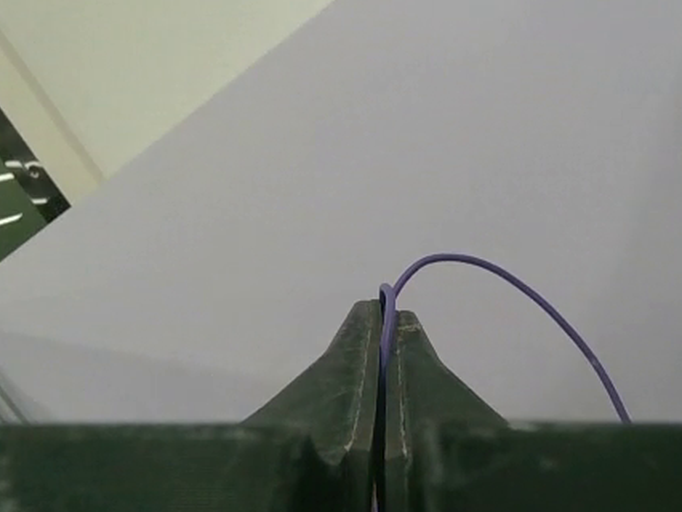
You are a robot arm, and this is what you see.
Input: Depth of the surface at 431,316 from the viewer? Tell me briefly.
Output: About 0.720 meters.
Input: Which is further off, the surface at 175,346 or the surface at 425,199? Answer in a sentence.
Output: The surface at 175,346 is farther.
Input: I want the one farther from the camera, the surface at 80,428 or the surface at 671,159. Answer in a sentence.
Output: The surface at 671,159 is the farther one.
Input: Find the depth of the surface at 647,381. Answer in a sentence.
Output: Its depth is about 0.664 meters.
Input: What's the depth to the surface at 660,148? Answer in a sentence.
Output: It's roughly 0.590 meters from the lens.
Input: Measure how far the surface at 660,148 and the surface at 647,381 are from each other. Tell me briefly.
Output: 0.257 meters or so.
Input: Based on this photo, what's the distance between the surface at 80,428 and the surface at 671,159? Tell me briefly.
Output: roughly 0.659 meters
